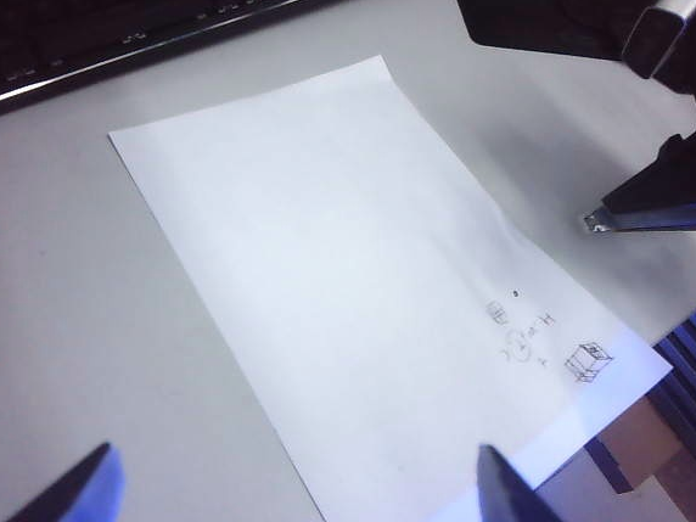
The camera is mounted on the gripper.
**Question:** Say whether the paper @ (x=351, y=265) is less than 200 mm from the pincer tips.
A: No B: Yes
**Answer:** A

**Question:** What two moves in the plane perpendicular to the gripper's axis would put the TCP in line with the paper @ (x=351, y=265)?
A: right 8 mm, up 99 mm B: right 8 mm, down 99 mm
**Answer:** B

